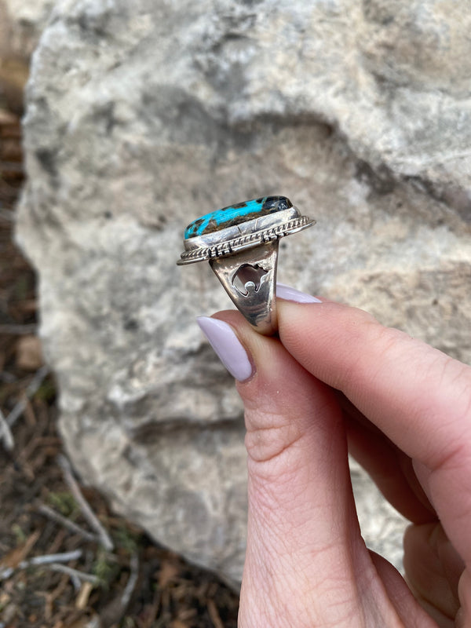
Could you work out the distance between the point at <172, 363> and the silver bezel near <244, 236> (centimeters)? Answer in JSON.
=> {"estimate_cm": 6}
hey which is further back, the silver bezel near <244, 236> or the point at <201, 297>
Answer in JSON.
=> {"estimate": "point at <201, 297>"}
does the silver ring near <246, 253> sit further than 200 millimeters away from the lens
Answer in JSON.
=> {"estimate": false}
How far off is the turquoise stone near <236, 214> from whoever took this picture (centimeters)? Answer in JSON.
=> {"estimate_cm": 15}
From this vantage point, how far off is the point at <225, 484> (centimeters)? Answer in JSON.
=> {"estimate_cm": 21}
